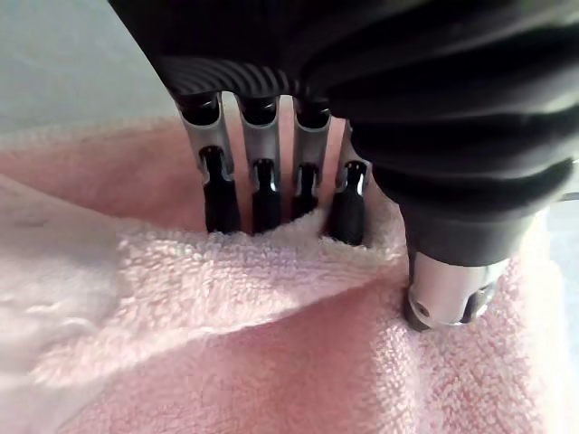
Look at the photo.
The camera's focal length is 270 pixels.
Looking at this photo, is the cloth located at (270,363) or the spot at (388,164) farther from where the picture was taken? the cloth located at (270,363)
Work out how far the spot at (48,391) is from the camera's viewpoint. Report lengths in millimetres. 115 millimetres
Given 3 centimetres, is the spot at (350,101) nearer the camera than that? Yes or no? no
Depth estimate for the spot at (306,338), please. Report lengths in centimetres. 11.5 centimetres
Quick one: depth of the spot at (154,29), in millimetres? 64 millimetres
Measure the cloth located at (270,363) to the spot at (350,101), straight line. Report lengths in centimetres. 10.5 centimetres
